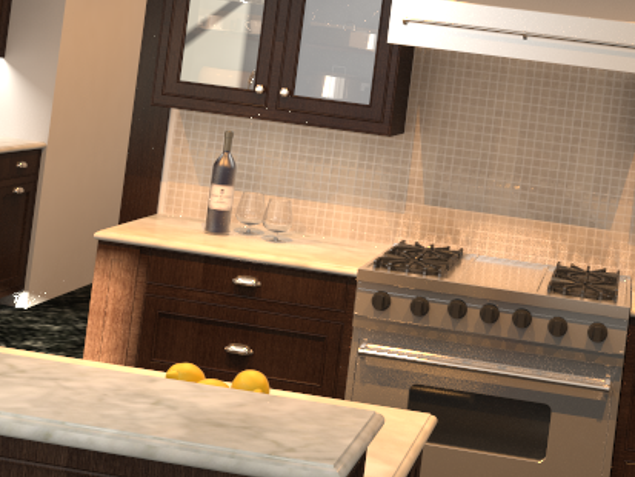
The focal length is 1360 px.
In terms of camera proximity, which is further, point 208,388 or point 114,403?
point 208,388

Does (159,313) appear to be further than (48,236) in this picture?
No

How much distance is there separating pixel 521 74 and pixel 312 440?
3.26 m

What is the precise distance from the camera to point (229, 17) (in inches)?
196

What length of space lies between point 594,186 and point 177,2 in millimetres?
1693

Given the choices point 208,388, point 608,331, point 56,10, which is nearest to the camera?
point 208,388

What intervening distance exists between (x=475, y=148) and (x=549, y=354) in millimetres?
964

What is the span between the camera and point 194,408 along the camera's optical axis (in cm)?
212

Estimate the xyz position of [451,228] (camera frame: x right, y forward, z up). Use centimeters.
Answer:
(51, 519, 4)

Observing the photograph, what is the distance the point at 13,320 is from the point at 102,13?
73.0 inches

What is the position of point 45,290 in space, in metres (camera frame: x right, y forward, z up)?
(-1.51, 7.99, -0.27)

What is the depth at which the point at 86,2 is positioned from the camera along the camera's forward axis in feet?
25.6

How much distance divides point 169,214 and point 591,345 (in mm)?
1801

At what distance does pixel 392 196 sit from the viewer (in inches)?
206

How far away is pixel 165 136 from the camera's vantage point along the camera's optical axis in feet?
17.7

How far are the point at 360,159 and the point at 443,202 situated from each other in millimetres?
360

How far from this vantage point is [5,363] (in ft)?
7.43

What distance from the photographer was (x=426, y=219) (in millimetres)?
5202

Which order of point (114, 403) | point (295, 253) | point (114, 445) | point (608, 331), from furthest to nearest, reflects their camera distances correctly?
point (295, 253)
point (608, 331)
point (114, 403)
point (114, 445)

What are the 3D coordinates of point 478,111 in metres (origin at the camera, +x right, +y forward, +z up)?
(0.61, 5.11, 0.47)

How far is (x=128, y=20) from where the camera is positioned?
27.8 feet

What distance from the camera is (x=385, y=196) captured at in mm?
5229

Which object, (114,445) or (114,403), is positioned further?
(114,403)
